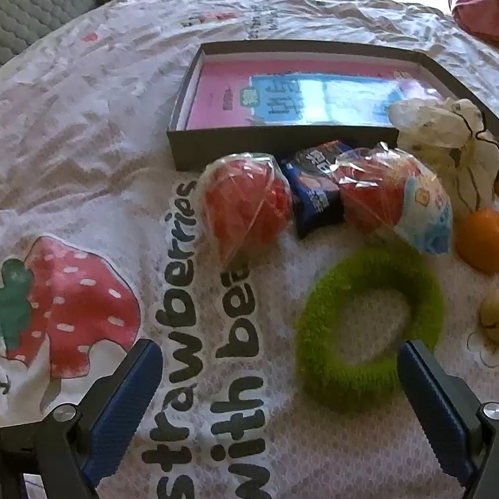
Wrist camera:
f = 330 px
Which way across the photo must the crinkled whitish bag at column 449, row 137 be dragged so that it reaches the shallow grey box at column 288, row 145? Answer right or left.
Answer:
left
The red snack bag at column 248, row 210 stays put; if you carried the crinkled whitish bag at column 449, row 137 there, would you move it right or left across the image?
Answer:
left
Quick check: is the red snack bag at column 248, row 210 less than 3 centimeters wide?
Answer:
No
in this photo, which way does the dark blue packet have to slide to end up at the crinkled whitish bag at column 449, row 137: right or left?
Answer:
right
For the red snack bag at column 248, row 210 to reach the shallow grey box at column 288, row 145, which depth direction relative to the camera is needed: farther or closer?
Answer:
farther
